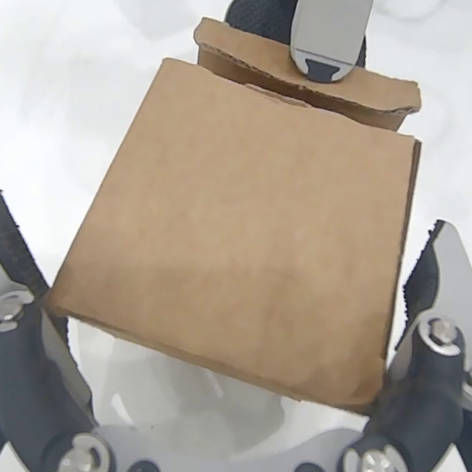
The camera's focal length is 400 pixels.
Question: Planning a pinch grasp: is the carton at 245,223 narrower than the 40 mm finger gap?
Answer: No.

